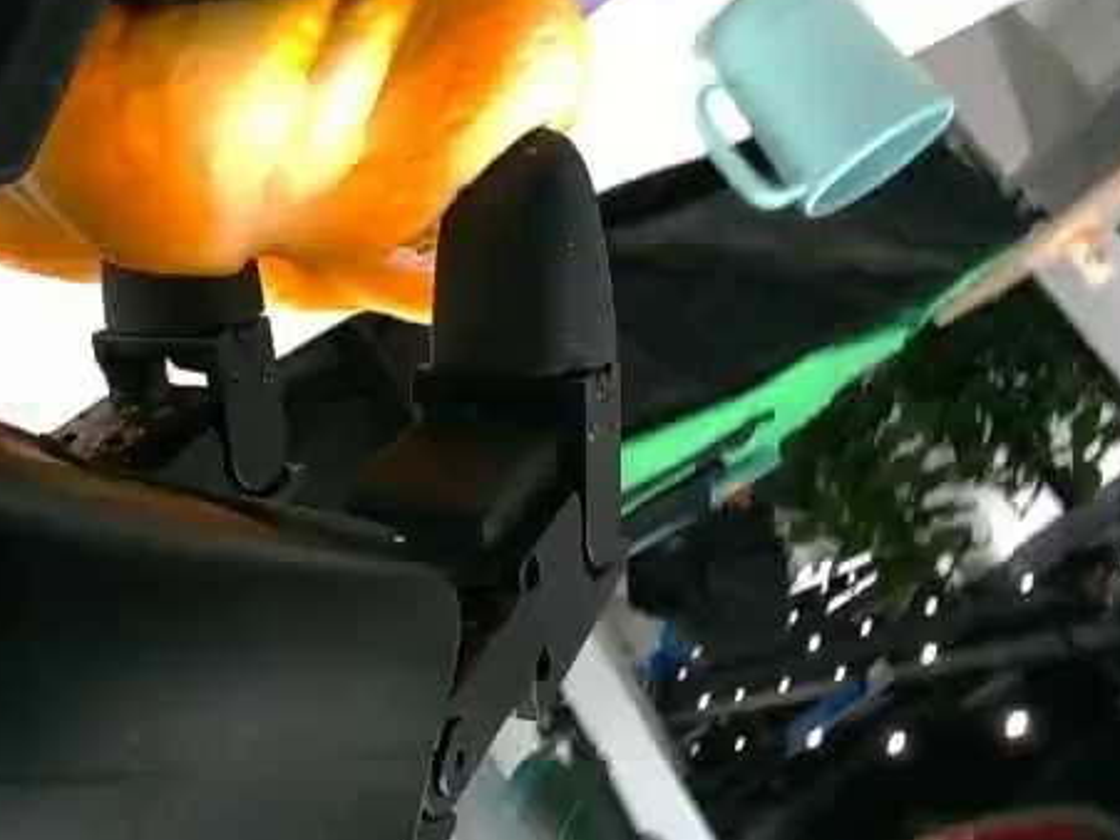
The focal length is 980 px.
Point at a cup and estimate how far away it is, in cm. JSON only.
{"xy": [810, 90], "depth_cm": 42.1}
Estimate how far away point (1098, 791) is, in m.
4.75
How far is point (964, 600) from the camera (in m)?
5.03
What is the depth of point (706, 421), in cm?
95.1
